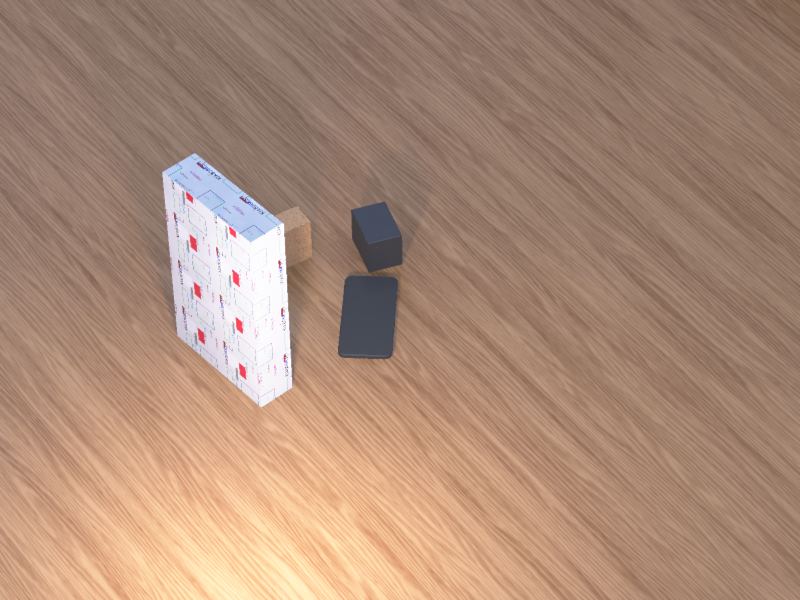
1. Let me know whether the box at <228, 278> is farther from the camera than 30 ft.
nope
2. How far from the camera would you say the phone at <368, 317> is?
~13.4 ft
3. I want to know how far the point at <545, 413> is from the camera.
~13.0 ft
